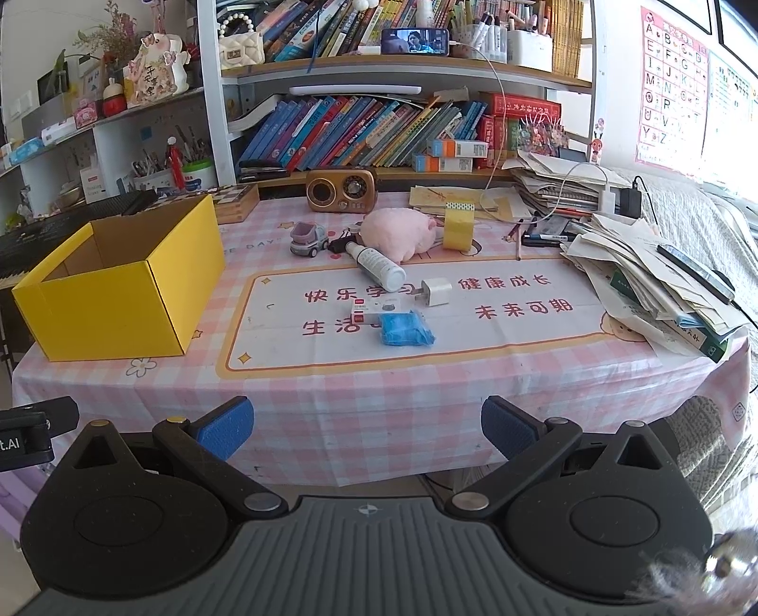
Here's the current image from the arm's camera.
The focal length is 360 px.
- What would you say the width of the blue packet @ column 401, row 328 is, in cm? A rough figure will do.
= 3
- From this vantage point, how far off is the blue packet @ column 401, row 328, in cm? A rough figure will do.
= 35
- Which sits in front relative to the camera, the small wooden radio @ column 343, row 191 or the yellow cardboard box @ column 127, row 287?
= yellow cardboard box
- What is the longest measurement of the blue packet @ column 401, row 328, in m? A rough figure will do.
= 0.05
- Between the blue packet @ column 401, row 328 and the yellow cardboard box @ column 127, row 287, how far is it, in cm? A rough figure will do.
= 28
